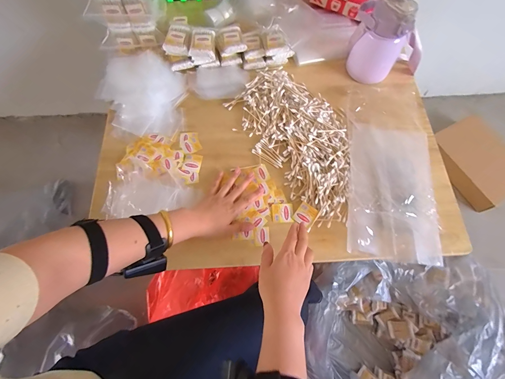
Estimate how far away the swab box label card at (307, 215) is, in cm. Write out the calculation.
Edges: (296, 209), (314, 222)
True span ≈ 4.5 cm
Apparent span = sqrt((314 - 296)^2 + (222 - 209)^2) = 22 px
Focal length ≈ 270 px
Depth = focal length * true span / apparent span = 270 * 4.5 / 22 = 55.2 cm
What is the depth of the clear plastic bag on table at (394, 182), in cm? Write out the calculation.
Edges: (394, 129), (394, 261)
True span ≈ 27.5 cm
Apparent span = 261 - 129 = 132 px
Depth = focal length * true span / apparent span = 270 * 27.5 / 132 = 56.2 cm
